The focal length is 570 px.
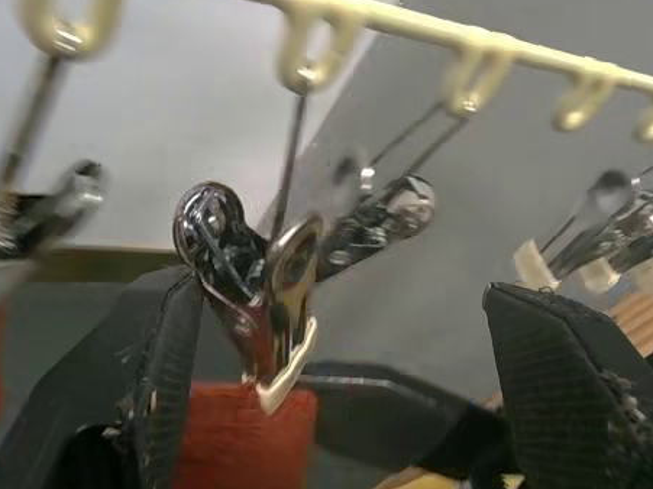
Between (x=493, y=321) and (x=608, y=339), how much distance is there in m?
0.030

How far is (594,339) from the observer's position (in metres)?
0.080

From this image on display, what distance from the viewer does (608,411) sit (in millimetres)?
71

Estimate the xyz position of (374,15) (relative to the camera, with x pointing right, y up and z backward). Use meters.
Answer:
(0.007, 0.035, -0.087)

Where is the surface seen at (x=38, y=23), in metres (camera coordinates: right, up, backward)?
(-0.044, 0.034, -0.086)

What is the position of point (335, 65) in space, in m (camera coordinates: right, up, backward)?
(0.001, 0.028, -0.089)

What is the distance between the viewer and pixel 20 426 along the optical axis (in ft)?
0.199

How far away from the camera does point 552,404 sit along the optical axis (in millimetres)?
84

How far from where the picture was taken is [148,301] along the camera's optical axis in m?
0.083

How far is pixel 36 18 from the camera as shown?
8.5cm

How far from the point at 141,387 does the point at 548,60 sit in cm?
9.1

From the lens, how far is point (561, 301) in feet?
0.302

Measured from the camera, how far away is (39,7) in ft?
0.274

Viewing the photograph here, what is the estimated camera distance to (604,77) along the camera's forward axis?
0.116 m
